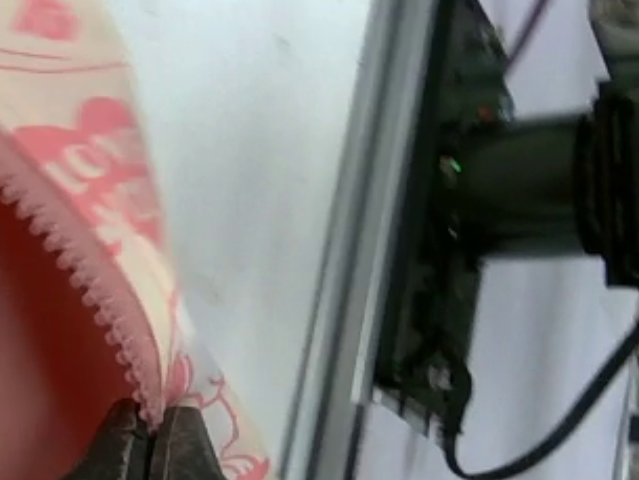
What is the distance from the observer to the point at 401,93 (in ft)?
1.178

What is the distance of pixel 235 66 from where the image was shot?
260mm

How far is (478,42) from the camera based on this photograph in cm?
42.4

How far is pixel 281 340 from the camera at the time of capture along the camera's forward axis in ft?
0.902

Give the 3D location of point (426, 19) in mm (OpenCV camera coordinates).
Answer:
(44, -94, 380)

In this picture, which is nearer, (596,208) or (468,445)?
(596,208)

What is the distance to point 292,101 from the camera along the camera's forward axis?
28.8cm

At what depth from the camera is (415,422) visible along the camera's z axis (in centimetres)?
36.2

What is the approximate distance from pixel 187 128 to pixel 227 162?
20 mm

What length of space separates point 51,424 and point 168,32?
0.118 m

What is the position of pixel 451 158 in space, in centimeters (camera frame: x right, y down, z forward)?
(5.5, -3.4, 37.2)

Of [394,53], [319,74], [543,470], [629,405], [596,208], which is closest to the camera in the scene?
[319,74]

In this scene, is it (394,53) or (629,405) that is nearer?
(394,53)

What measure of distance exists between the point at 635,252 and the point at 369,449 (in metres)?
0.122

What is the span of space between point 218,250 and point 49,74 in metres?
0.098

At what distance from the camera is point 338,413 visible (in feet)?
0.998

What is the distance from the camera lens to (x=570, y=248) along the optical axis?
1.174ft

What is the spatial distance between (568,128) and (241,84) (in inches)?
5.93

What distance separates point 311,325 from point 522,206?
0.373 feet

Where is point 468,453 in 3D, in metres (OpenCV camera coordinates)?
(0.075, 0.110, 0.427)

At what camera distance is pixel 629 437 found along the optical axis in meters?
0.750

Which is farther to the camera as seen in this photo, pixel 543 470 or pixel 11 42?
pixel 543 470

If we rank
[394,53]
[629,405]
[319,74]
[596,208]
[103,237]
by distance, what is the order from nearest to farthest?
[103,237] → [319,74] → [596,208] → [394,53] → [629,405]
